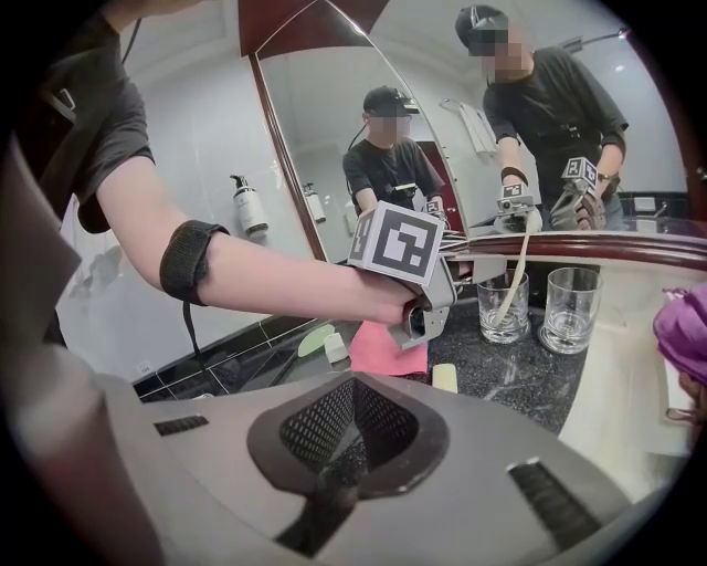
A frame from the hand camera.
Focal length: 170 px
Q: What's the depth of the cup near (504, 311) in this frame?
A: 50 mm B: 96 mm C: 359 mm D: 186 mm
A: D
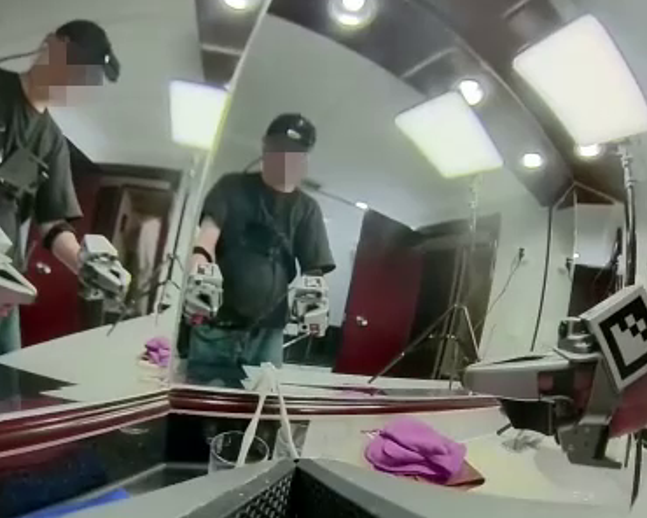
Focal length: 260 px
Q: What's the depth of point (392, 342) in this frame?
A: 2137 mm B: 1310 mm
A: A
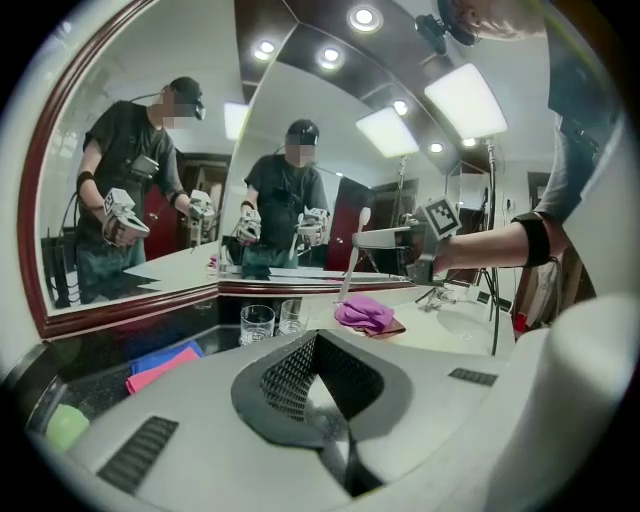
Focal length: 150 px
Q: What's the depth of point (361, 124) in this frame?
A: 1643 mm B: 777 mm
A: B
